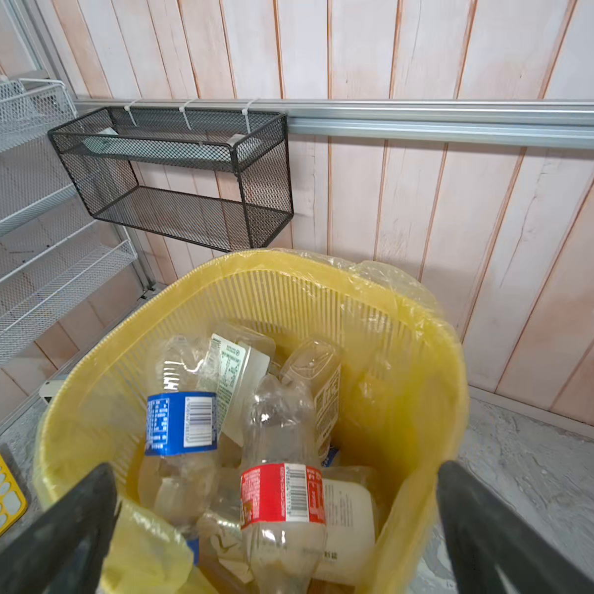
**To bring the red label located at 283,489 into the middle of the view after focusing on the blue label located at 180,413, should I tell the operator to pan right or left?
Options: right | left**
right

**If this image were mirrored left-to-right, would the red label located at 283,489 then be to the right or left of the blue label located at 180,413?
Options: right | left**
left

